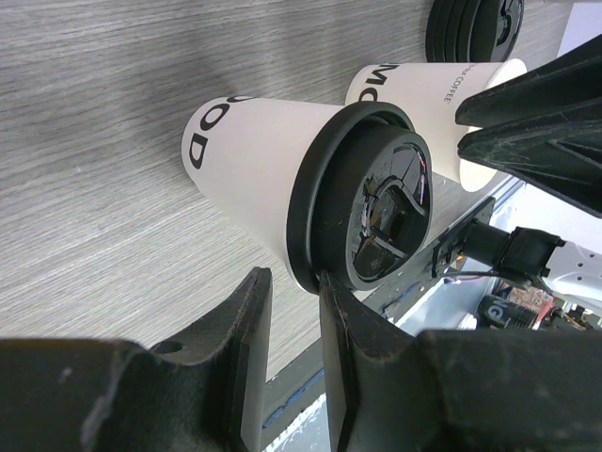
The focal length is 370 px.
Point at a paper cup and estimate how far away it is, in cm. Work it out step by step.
Location: (266, 159)
Opposite edges: (301, 286), (309, 103)
Apparent span = √((309 − 301)² + (286 − 103)²) = 183 px
True span ≈ 8.0 cm
Depth = focal length × true span / apparent span = 370 × 8.0 / 183 = 16.2 cm
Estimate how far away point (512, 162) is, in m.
0.173
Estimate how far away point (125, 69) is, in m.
0.178
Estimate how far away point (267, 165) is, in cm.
15.1
